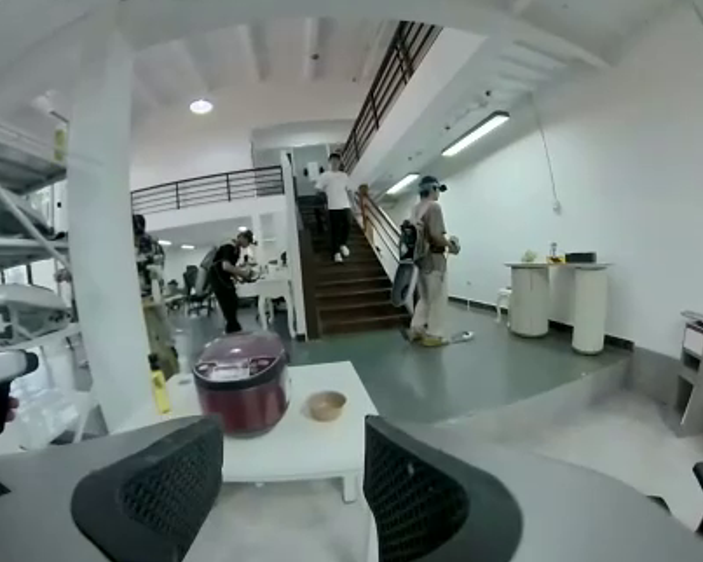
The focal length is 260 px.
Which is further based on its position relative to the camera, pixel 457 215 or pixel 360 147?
pixel 360 147

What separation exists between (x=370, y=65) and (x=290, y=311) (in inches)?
276.98

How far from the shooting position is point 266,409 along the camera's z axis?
1.850 ft

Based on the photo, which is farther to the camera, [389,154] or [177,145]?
[177,145]

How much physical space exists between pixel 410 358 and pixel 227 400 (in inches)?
82.42

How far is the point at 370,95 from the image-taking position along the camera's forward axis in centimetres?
407.6

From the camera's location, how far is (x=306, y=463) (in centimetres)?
52.6

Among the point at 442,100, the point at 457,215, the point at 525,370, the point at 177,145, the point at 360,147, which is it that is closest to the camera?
the point at 525,370

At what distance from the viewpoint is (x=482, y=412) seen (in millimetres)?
1450

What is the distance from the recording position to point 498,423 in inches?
56.38

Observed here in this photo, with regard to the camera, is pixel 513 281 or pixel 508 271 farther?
pixel 508 271

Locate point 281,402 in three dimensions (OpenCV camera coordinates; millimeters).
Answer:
(-169, 313, 619)

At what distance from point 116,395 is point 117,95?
5.075ft

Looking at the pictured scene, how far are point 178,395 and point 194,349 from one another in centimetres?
255.0

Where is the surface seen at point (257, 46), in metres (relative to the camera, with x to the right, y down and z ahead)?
(-1.896, -5.647, 4.811)

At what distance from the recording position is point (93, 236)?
0.796 m

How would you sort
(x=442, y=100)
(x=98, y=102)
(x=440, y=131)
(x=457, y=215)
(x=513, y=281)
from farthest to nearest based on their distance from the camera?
(x=457, y=215)
(x=440, y=131)
(x=513, y=281)
(x=442, y=100)
(x=98, y=102)

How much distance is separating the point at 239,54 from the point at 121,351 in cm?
731.0

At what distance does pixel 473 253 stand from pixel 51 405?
4.923 metres

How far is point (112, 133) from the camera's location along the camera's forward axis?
853 millimetres

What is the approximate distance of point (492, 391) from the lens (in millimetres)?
1679

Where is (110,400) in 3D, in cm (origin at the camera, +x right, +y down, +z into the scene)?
(-111.1, 58.0, 84.3)

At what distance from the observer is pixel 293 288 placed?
303.0 cm
